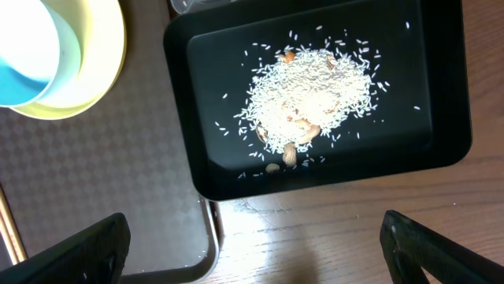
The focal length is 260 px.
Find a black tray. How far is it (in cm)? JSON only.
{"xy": [420, 139], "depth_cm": 27.6}
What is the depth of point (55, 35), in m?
0.24
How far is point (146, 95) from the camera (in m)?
0.29
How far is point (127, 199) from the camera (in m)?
0.31
